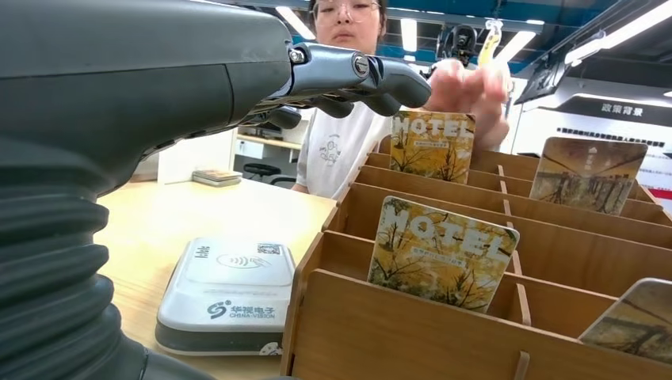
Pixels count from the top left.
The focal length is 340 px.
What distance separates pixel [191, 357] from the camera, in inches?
6.9 in
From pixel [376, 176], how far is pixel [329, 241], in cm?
7.0 cm
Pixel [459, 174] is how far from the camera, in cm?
21.7 cm
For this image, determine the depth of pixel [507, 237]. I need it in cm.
12.3 cm
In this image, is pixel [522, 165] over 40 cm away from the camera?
no
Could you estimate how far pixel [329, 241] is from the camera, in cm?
17.1 cm
